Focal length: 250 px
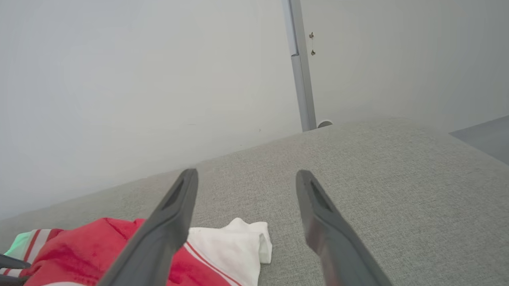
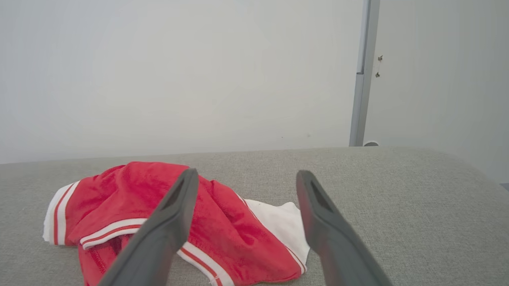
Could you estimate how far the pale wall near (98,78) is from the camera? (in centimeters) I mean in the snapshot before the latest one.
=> Roughly 47.1 centimetres
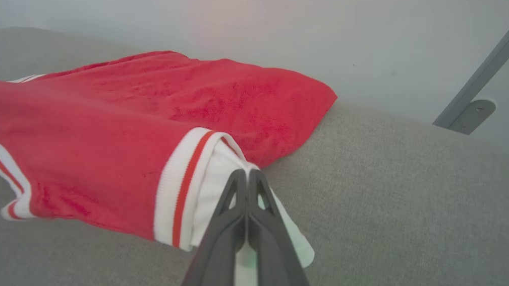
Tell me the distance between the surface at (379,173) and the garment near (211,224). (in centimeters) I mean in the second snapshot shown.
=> Roughly 26.4 centimetres
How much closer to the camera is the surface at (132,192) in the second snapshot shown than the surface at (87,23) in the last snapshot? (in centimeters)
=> 24.8 centimetres
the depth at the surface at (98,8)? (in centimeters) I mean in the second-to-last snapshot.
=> Roughly 50.2 centimetres
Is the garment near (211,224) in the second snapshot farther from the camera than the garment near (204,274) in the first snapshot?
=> Yes
